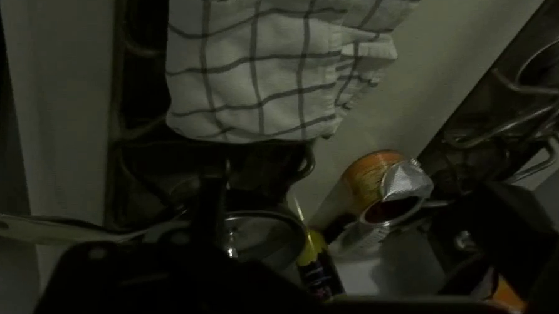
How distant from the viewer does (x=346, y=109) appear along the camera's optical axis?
0.42m

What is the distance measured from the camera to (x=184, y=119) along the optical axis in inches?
13.68

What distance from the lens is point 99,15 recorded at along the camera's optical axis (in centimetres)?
32.4

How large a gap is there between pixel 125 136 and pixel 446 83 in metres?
0.34

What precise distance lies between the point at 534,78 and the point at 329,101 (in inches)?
11.88

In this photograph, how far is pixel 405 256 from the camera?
2.656ft

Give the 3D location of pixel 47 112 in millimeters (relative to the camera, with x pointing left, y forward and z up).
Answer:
(192, 372, 37)

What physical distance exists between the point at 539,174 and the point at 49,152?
71.1 centimetres

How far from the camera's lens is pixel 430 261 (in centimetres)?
80.0

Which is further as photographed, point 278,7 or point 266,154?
point 266,154

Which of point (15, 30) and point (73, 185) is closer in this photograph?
point (15, 30)

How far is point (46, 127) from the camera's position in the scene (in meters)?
0.38

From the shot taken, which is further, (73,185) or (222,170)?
(222,170)

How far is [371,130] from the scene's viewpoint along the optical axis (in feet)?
1.76

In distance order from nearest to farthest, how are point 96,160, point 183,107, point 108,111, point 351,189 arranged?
point 183,107 < point 108,111 < point 96,160 < point 351,189

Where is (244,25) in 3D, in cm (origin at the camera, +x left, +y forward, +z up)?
(2.3, 29.3, 8.4)

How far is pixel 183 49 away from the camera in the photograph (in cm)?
28.7

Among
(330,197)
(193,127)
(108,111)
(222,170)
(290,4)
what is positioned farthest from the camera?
(330,197)

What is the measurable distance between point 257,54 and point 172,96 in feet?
0.23

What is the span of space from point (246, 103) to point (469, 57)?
0.27 m

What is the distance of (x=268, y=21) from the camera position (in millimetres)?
300

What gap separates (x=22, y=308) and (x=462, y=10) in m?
0.81

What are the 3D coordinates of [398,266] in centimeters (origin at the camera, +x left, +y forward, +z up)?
(-20.5, 80.8, -18.9)
